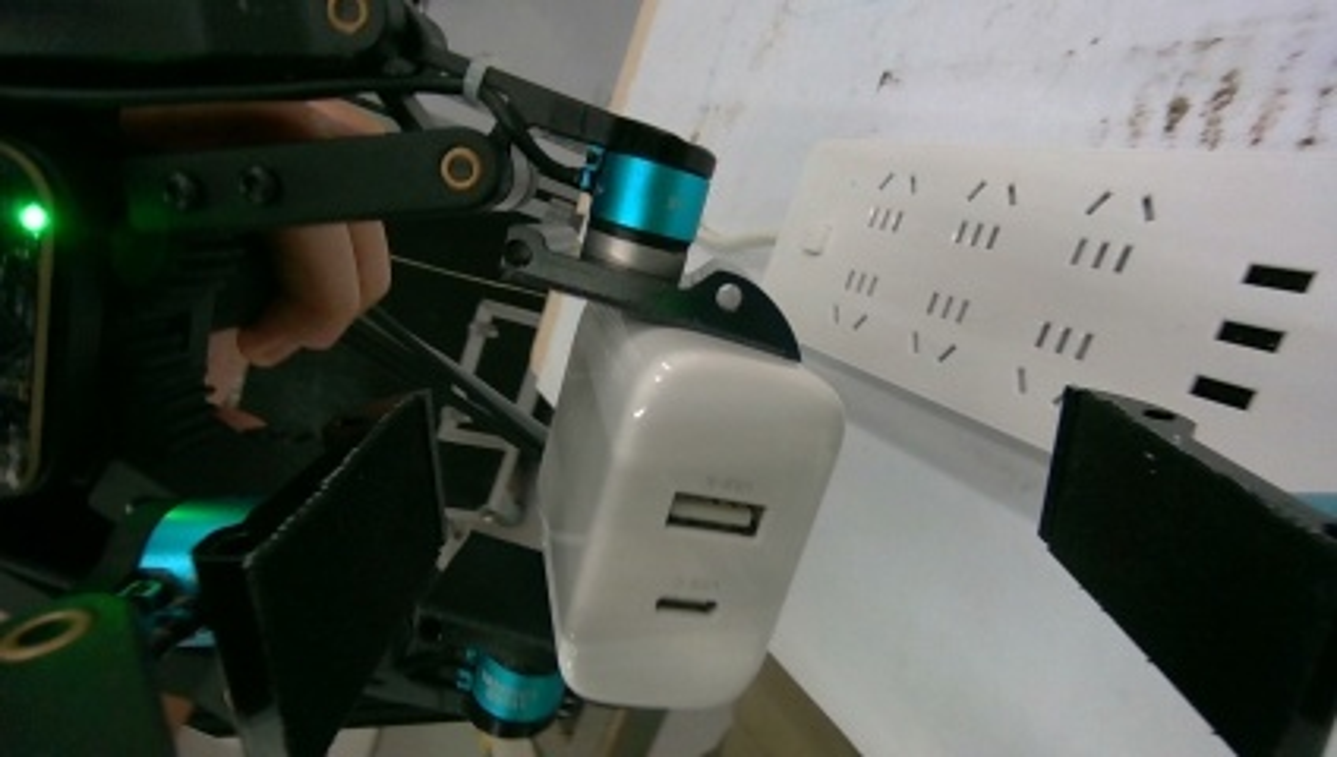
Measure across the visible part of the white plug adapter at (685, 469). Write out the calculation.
Real size ≈ 4.1 cm
Opposite edges: (621, 701), (721, 342)
Size in the image = √((721 - 621)² + (701 - 342)²) = 373 px
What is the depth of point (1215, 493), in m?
0.076
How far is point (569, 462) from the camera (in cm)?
8.6
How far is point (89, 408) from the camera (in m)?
0.083
